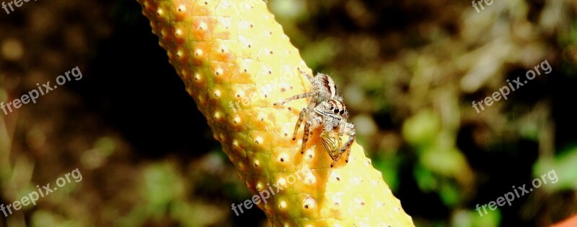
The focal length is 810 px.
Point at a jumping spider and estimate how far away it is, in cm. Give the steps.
Position in the image: (324, 116)
Opposite edges: (299, 68), (347, 162)
Apparent size = sqrt((347 - 299)**2 + (162 - 68)**2) = 106 px
Actual size ~ 1.2 cm
Depth = focal length * actual size / apparent size = 810 * 1.2 / 106 = 9.2 cm
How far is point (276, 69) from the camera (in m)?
0.093
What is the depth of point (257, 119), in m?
0.091
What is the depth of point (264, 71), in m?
0.092
